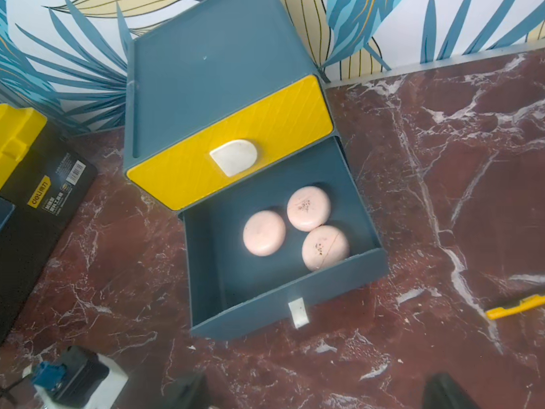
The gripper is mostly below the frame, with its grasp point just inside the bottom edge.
Question: If I wanted my jaws lined up with the drawer seen at (285, 121), how far would I slide sideways? Measure in cm.
Answer: left: 2.6

Question: In the picture from the camera on the wrist, what's the up/down difference between the drawer seen at (285, 121) and the gripper's direction line? Measure in cm.
Answer: up: 0.9

Question: how far in front of the tool tip is the drawer seen at (285, 121), along the approach
Measure in cm. Just the number.
Answer: 23.9

